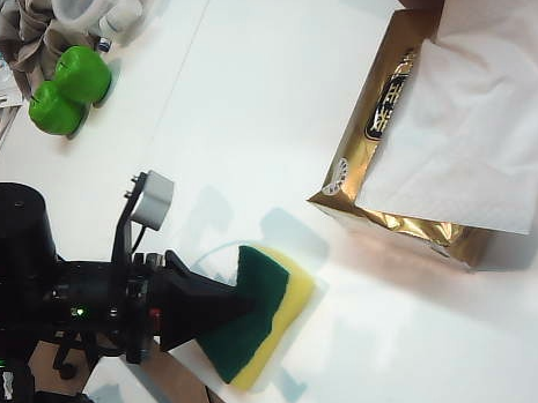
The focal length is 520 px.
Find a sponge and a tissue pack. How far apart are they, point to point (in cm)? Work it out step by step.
Sponge: at (238, 349), depth ≈ 42.3 cm
Tissue pack: at (455, 243), depth ≈ 28.0 cm
Gap in the image plane ≈ 13.3 cm
Depth gap = 42.3 - 28.0 = 14.3 cm
Straight-line distance = √(gap in the image plane² + depth gap²) = √(13.3² + 14.3²) = 19.5 cm
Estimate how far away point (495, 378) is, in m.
0.284
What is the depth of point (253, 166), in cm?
49.0
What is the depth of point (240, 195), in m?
0.495
